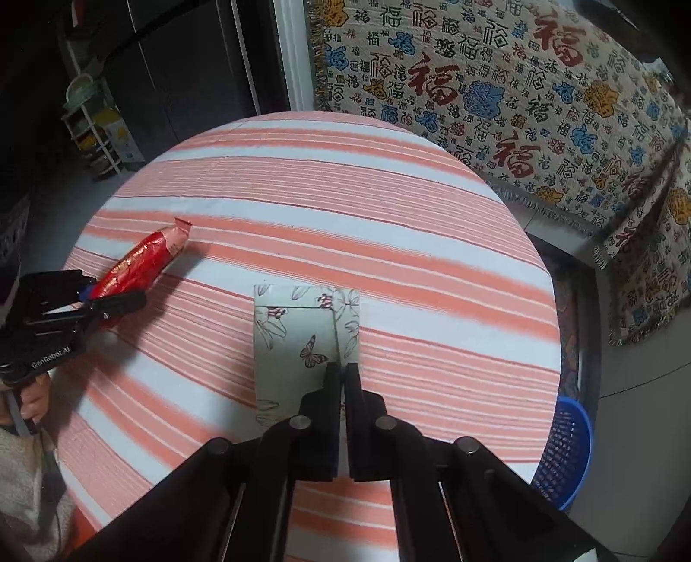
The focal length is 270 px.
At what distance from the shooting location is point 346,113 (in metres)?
0.570

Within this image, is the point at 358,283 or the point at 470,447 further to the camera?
the point at 358,283

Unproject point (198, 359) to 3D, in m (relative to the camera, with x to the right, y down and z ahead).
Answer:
(-0.110, 0.046, 0.178)

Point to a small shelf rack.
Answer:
(92, 128)

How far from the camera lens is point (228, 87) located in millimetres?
534

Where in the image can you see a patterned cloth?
[518,95]

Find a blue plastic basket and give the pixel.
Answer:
(565, 453)

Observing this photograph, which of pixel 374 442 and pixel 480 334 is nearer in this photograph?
pixel 374 442

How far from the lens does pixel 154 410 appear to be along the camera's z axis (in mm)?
161

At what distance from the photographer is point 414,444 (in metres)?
0.068

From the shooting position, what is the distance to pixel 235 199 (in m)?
0.235

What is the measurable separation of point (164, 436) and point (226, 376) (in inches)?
3.09

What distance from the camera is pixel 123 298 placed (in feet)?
0.489

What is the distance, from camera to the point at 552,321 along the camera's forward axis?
189 millimetres

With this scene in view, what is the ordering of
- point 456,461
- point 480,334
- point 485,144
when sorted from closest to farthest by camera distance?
point 456,461 < point 480,334 < point 485,144

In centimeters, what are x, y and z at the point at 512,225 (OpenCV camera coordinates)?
(17.8, -7.5, 22.9)

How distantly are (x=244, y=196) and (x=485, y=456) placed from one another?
26.8cm

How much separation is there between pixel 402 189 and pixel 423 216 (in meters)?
0.038

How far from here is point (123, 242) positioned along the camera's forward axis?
22.1 cm

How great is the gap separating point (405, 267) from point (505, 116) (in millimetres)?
520

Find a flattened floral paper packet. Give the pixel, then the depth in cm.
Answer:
(298, 341), 15.5 cm
